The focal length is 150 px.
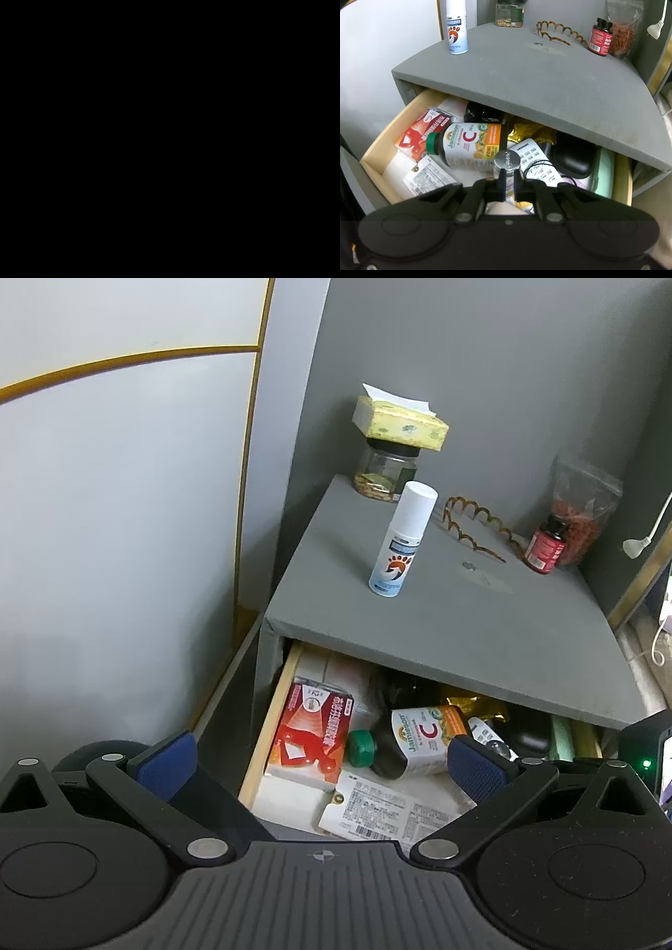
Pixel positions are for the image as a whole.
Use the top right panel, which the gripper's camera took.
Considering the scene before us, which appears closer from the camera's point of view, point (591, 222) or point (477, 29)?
point (591, 222)

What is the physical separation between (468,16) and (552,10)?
31.6 cm

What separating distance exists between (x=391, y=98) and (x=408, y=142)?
0.221 meters

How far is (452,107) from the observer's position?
33.7 cm

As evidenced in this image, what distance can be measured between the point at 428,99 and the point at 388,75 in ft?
0.603

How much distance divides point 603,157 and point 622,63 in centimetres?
26.7

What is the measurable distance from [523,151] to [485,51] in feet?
0.640

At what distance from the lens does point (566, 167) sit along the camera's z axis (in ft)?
0.798

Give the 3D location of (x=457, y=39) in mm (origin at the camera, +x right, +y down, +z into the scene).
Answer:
(-88, -171, 216)

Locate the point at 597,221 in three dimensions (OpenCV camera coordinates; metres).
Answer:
(0.036, 0.034, 0.049)

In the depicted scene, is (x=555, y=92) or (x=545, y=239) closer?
(x=545, y=239)

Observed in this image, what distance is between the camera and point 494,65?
8.41 inches

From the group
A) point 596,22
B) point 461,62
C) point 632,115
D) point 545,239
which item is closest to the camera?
point 545,239

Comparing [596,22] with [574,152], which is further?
[596,22]

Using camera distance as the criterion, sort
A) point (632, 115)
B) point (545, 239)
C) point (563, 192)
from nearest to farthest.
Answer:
1. point (545, 239)
2. point (563, 192)
3. point (632, 115)

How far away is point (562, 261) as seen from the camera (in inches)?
1.35

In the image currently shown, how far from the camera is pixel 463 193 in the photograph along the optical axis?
77mm

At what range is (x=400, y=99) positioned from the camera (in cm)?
39.0

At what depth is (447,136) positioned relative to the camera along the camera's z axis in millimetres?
233

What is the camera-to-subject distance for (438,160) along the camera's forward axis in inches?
10.10

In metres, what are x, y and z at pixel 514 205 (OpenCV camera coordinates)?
(0.008, 0.102, 0.221)

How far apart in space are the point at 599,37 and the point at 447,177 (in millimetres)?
444

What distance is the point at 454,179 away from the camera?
0.240 m
